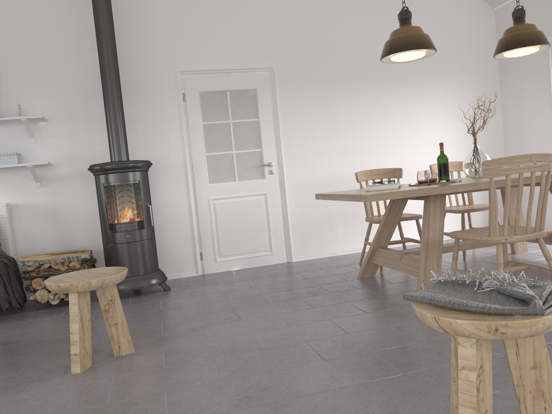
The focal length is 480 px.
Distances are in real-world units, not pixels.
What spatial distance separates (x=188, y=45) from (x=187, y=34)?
101 mm

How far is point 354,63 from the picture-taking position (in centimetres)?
522

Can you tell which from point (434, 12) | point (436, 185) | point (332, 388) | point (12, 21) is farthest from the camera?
point (434, 12)

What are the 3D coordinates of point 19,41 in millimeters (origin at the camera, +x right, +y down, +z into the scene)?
(-2365, -1530, 4411)

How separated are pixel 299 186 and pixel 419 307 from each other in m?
3.72

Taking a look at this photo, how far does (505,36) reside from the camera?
3.74m

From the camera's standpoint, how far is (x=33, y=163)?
423 cm

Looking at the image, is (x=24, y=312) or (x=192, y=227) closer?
(x=24, y=312)

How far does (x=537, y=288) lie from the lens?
149cm

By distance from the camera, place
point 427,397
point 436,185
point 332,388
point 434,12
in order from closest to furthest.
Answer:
point 427,397, point 332,388, point 436,185, point 434,12

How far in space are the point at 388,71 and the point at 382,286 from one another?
2723 millimetres

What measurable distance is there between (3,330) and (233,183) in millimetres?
2415

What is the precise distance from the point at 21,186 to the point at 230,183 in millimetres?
1969

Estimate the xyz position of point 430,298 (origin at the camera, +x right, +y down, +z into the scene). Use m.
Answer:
(0.47, 0.28, 1.46)

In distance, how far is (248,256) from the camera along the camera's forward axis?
5.00 m

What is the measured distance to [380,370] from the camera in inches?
84.5

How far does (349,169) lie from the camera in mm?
5246

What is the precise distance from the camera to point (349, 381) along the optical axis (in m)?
2.06

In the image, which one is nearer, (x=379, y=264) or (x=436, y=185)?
(x=436, y=185)

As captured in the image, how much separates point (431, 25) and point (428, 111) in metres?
0.98

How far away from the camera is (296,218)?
5.12 metres

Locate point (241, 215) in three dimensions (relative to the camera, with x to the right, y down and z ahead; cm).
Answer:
(-36, 9, 497)

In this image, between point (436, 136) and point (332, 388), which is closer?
point (332, 388)
